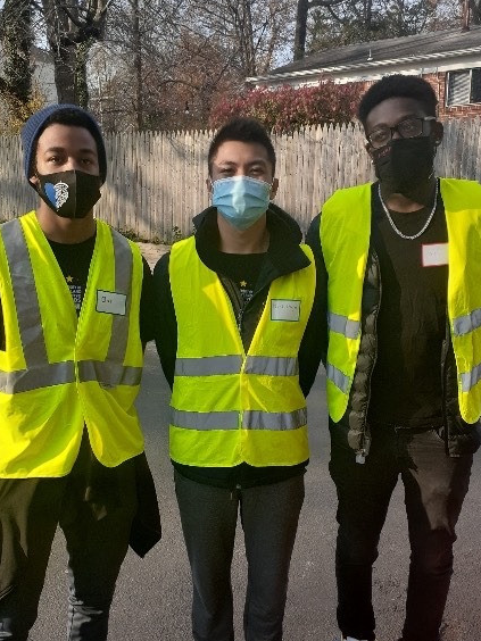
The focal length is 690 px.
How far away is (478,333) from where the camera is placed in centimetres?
237

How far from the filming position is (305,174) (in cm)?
1045

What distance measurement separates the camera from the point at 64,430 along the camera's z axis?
216 cm

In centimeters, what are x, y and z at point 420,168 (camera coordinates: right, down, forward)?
(60, -50, 232)

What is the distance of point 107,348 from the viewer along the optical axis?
2228 mm

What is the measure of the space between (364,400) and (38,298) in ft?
3.70

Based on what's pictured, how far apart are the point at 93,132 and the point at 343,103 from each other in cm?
1221

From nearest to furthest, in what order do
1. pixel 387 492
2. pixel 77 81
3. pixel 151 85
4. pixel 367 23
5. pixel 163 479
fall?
1. pixel 387 492
2. pixel 163 479
3. pixel 77 81
4. pixel 151 85
5. pixel 367 23

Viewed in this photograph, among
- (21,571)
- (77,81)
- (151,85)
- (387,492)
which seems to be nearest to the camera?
(21,571)

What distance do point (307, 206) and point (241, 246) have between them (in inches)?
327

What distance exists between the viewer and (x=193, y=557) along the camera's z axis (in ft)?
7.90

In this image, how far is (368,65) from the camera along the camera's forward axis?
2305 centimetres

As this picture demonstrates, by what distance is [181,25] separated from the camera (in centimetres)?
1584

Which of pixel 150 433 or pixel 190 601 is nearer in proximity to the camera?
pixel 190 601

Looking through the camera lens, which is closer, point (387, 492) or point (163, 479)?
point (387, 492)

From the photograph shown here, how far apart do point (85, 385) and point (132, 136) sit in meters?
11.2

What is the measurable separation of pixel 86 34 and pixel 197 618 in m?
13.9

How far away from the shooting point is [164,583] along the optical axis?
3.36m

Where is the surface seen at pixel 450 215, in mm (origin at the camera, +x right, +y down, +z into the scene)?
(700, -349, 2325)

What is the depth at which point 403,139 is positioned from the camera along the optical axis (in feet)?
7.61

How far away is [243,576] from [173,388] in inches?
56.4

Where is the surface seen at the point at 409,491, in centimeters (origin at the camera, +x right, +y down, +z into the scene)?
(61, 62, 248)

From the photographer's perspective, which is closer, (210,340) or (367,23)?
(210,340)
